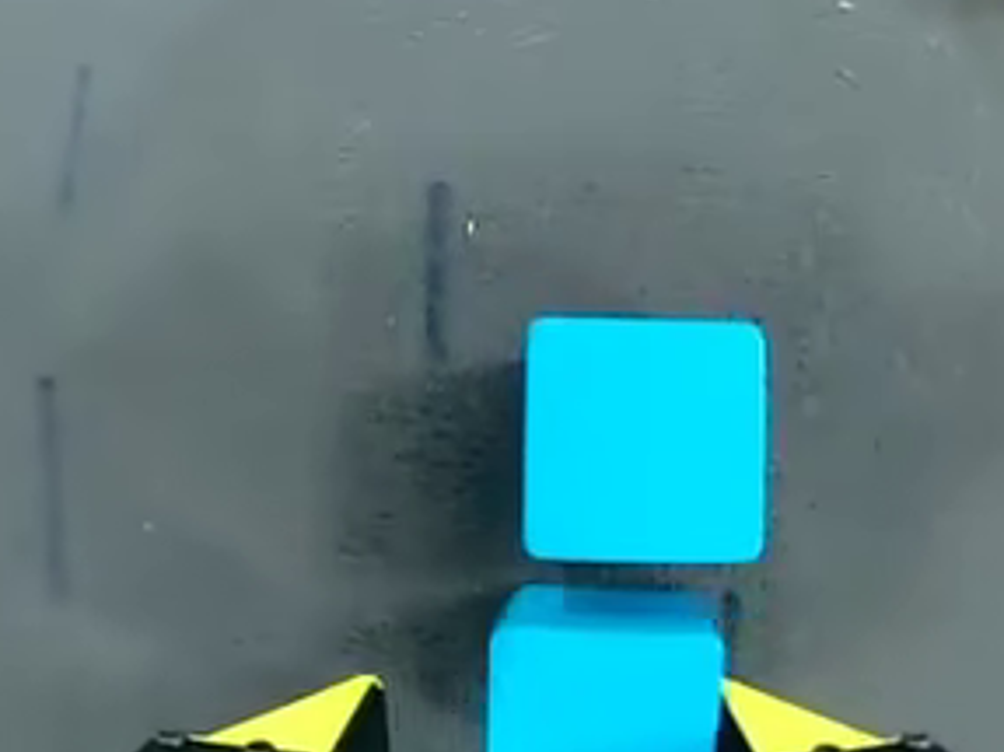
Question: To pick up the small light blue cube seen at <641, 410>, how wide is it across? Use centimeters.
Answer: ~2.9cm

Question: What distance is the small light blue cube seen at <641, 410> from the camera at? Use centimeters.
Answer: ~8.9cm

